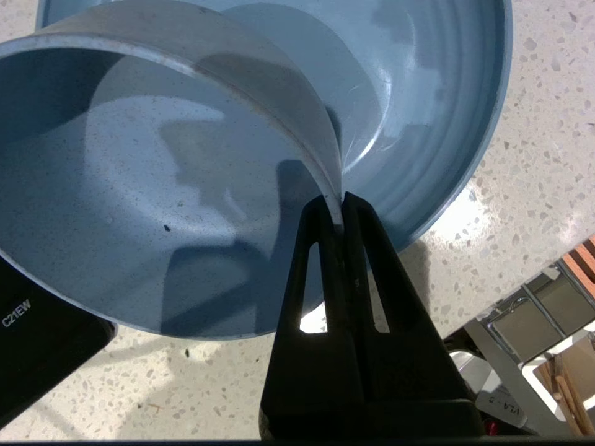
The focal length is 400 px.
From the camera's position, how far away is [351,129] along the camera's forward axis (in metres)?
0.187

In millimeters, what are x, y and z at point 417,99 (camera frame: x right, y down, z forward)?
(53, -54, 176)

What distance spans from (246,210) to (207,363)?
90 mm

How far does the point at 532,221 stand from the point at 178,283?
0.159 m

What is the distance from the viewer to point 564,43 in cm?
16.6

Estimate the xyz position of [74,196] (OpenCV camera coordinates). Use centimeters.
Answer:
(-8.9, -1.1, 16.3)

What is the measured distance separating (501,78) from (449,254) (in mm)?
79

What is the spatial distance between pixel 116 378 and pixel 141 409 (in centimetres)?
2.2

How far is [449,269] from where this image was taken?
0.612ft

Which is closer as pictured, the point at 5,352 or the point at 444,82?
the point at 444,82

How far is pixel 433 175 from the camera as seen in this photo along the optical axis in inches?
6.58

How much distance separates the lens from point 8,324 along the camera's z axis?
0.228 metres

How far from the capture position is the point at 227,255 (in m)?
0.182

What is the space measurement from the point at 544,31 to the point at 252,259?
0.520 ft

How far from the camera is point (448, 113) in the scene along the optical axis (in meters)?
0.166

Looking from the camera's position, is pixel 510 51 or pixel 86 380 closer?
pixel 510 51

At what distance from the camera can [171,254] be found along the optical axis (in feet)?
0.593

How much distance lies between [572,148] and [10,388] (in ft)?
1.032

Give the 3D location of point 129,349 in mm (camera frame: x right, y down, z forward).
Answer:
(-92, 70, 222)

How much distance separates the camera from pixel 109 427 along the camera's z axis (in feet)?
0.740
